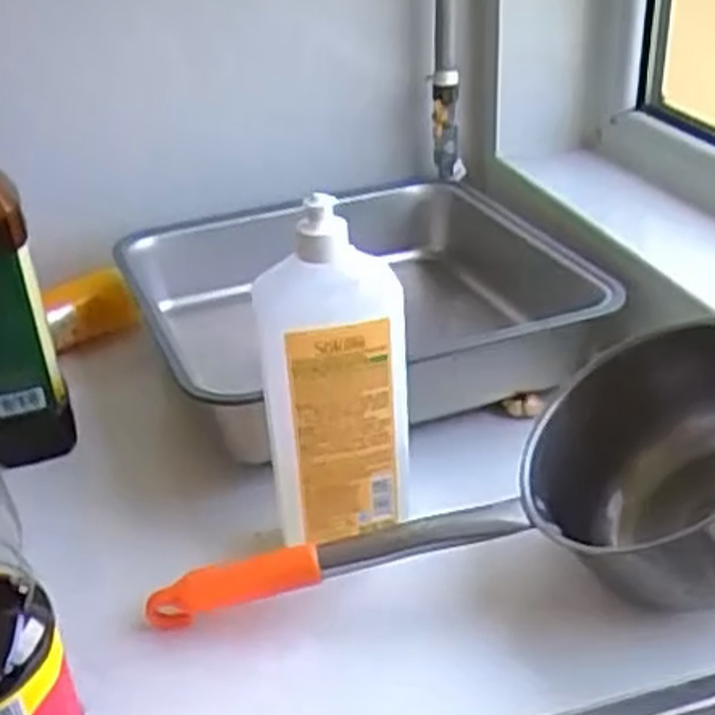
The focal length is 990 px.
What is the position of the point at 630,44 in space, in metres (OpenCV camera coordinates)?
(0.297, -0.340, 1.106)

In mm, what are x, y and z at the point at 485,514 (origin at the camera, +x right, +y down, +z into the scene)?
(78, 96, 602)

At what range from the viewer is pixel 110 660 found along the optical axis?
60.6cm

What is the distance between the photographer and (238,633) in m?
0.614

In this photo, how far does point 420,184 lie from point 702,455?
448 millimetres

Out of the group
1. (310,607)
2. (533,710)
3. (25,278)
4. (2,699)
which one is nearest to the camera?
(2,699)

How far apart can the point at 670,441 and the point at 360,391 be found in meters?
0.219

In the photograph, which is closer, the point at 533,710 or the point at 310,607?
the point at 533,710

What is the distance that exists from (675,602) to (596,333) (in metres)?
0.242

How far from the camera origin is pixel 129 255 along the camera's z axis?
0.926 meters

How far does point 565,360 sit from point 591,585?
8.55 inches

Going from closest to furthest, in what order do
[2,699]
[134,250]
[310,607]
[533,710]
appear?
[2,699] < [533,710] < [310,607] < [134,250]

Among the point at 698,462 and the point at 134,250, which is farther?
the point at 134,250

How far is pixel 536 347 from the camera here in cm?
74.7

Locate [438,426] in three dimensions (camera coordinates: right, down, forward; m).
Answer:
(0.064, 0.055, 0.779)

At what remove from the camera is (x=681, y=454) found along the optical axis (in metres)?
0.656

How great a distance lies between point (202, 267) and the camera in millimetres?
929

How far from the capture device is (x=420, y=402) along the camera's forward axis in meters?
0.757

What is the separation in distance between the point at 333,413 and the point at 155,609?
0.169 meters

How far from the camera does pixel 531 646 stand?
1.911ft

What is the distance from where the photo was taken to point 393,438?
2.012 ft

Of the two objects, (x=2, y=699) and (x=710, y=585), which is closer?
(x=2, y=699)

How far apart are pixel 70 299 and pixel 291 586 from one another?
465 mm
